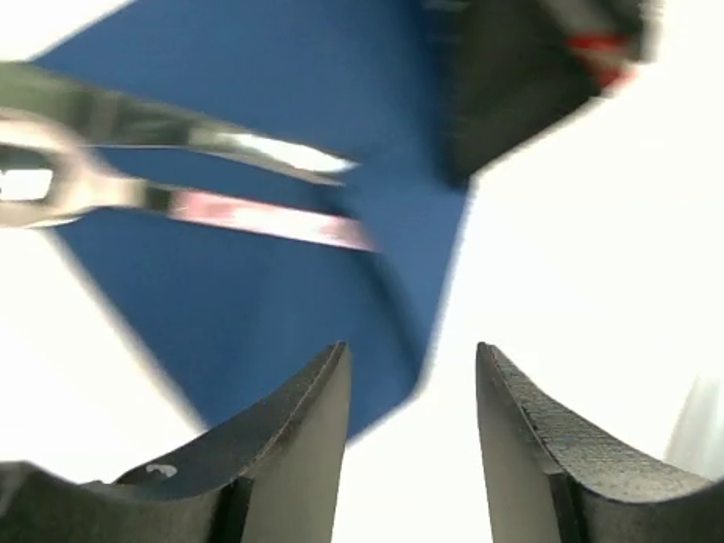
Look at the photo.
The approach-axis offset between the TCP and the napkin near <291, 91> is 14 centimetres.
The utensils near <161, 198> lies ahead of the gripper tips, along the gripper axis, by 10 centimetres.
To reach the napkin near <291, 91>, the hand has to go left.
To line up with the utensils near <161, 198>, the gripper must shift left.
